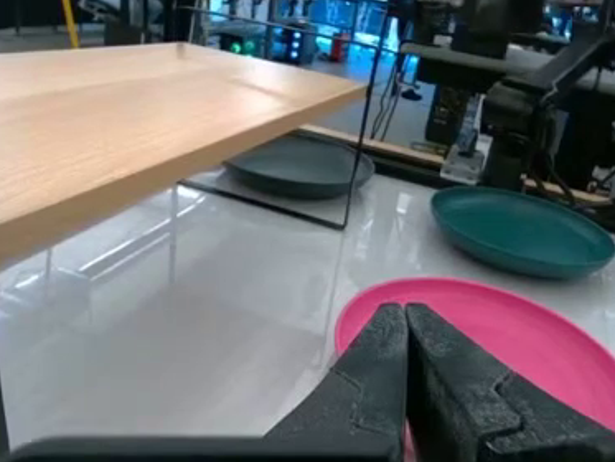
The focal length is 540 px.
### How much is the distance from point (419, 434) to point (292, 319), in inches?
13

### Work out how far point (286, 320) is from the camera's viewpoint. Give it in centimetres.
40

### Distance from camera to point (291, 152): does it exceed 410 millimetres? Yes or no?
Yes

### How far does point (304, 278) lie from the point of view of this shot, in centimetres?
46

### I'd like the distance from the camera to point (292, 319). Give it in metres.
0.40

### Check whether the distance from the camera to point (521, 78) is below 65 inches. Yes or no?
Yes

